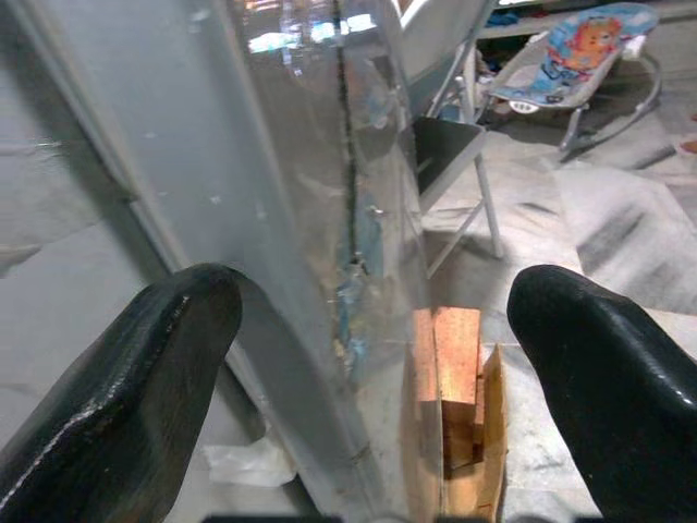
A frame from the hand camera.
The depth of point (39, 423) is 5.8 cm.
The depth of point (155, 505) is 7.0 cm.
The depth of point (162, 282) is 8.0 cm.
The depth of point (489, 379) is 86.6 cm.
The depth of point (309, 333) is 10.8 cm.
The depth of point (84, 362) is 6.4 cm.
